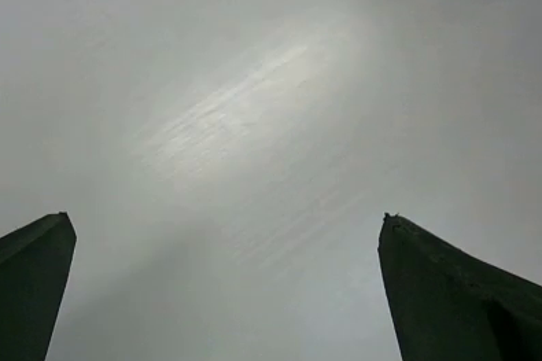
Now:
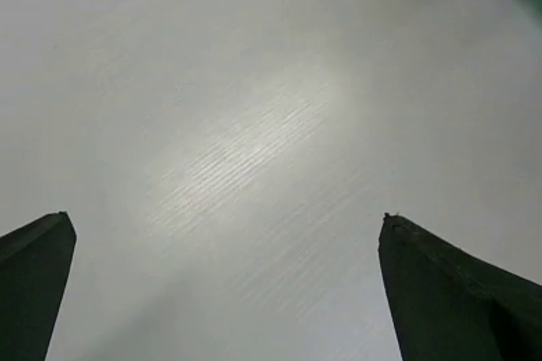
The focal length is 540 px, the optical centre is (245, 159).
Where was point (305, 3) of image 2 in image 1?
out of view
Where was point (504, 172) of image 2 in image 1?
[538, 163]
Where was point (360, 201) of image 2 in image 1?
[379, 189]
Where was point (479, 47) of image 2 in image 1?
[526, 20]
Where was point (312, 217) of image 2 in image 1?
[325, 205]
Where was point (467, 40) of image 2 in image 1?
[513, 11]
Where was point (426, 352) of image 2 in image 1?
on the gripper
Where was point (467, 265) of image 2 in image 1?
on the gripper
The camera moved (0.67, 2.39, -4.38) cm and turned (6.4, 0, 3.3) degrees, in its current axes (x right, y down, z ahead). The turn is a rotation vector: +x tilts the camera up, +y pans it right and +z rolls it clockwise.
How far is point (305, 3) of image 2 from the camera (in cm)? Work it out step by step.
In image 1: out of view, so can't triangulate
Depth by eye ≈ 42.1 cm
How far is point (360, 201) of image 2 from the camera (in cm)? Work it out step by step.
In image 1: (379, 189)
Lens distortion: small
Without the rotation = (379, 189) rotated by (-6.4, 0, -3.3) degrees = (384, 242)
Shift in y = 242 − 201 = 41 px
Pixels from centre = 242 − 159 = 83 px
Depth = (focal length × move down − pixels from centre × move ahead) / shift = (540 × 2.39 − 83 × (-4.38)) / 41 = (1290.6 − (-363.54)) / 41 = 1654.14 / 41 = 40.3 cm
